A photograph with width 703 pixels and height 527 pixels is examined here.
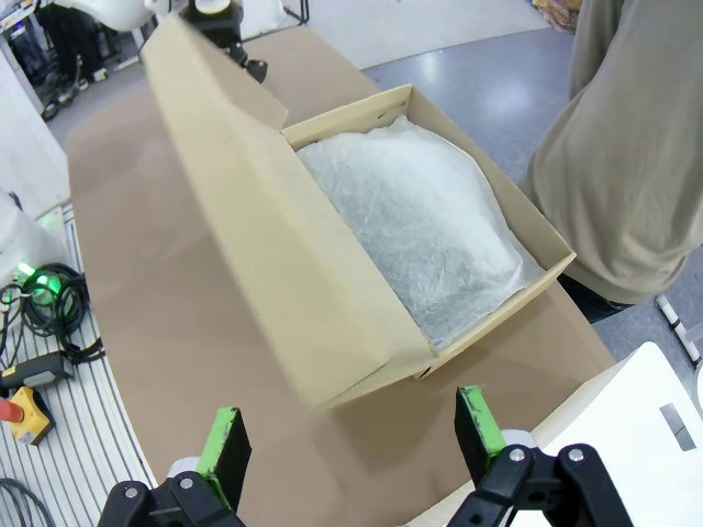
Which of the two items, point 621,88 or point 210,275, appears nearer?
point 621,88

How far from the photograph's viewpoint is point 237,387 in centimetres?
46.4

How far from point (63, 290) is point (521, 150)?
1688 millimetres

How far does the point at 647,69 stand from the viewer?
32.5 centimetres

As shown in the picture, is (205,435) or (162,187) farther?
(162,187)

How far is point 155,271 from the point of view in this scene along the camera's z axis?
556mm

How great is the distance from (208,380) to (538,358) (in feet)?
1.329

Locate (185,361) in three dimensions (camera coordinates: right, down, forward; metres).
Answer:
(-0.210, 0.112, 0.489)

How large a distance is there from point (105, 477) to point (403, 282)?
59.7cm

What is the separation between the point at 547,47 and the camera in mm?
1834

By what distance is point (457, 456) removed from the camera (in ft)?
1.287

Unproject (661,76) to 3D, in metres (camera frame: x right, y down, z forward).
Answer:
(0.363, -0.229, 0.311)

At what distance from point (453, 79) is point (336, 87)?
4.622 feet

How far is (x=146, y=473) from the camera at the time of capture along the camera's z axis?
543 millimetres

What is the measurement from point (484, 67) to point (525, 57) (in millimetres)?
279

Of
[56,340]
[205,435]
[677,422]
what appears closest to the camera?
[677,422]

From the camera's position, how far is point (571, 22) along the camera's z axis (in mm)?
1913

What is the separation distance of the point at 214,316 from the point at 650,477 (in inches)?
21.61

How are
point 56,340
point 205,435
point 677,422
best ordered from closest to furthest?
1. point 677,422
2. point 205,435
3. point 56,340

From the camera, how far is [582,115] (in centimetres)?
47.8

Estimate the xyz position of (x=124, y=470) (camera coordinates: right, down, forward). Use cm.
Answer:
(-37.2, 32.7, 54.8)

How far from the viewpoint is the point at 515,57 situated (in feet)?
5.992

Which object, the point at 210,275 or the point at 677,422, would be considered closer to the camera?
the point at 677,422
